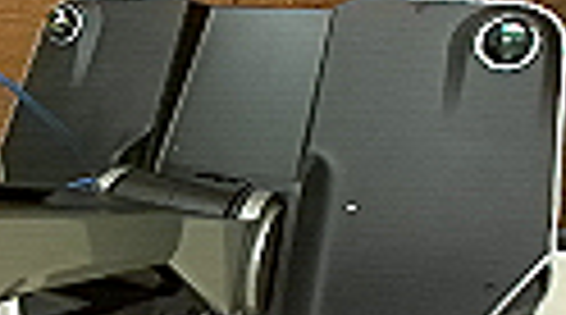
- Distance from the point at (445, 25) to the point at (244, 280)? Report lengths in centimetres. Use a full sentence.
- A straight line from the point at (244, 280) to the point at (445, 25) would be 33.0 cm long.
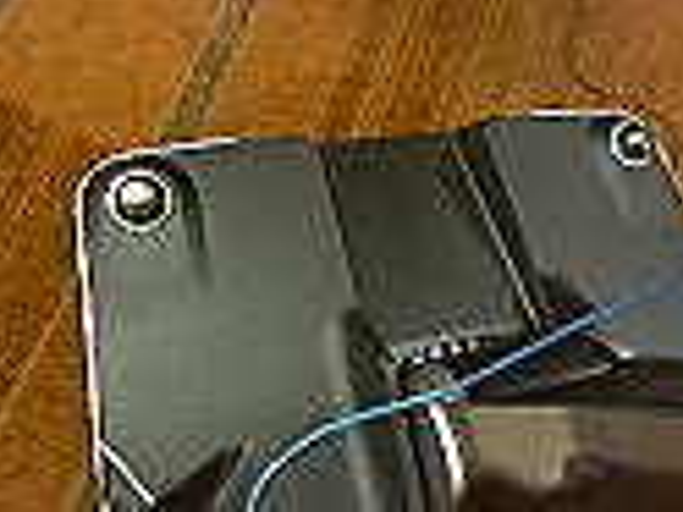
- Distance from the point at (311, 200) to the point at (658, 261)? Report lengths in centimetres. Use a full sentence.
- A straight line from the point at (658, 261) to the point at (311, 200) would be 39.1 cm long.
